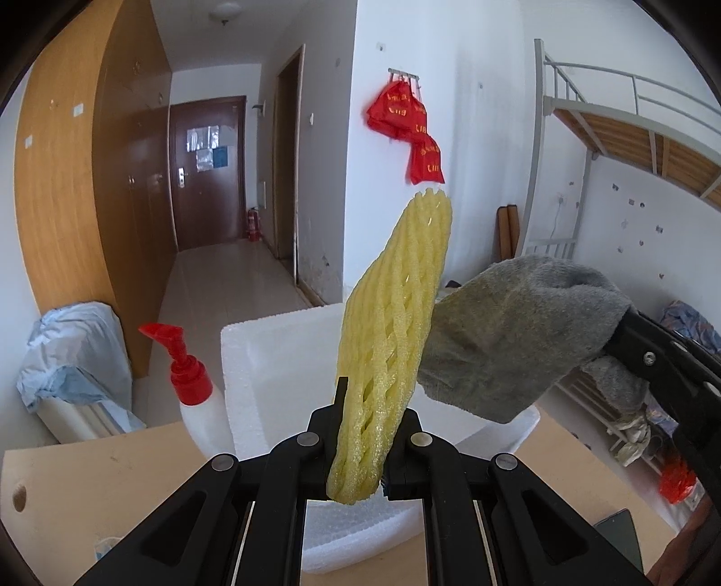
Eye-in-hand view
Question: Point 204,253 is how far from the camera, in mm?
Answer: about 2982 mm

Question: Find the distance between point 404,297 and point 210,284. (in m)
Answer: about 2.627 m

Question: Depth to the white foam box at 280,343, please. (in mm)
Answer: about 215 mm

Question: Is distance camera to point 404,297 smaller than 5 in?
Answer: yes

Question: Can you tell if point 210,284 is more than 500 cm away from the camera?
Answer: no

